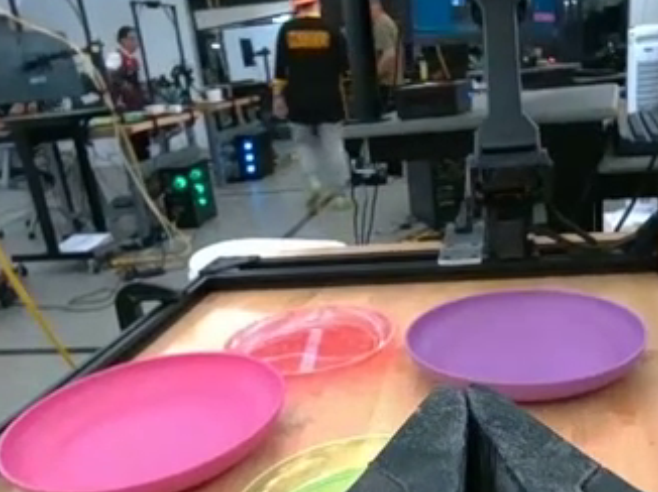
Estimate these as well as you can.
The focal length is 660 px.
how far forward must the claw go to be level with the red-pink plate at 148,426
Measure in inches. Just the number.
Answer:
13
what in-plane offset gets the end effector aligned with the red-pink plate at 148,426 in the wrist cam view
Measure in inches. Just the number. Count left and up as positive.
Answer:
(8, -8)
